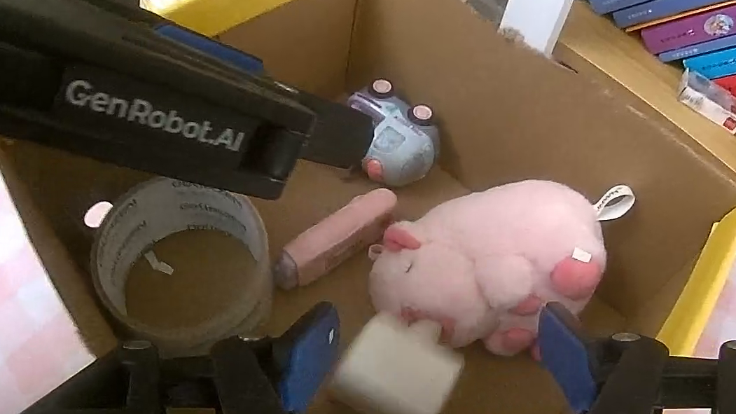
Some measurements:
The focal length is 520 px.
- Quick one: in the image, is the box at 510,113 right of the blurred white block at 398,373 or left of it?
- right
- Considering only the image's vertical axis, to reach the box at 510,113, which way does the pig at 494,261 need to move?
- up
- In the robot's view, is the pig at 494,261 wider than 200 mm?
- nope
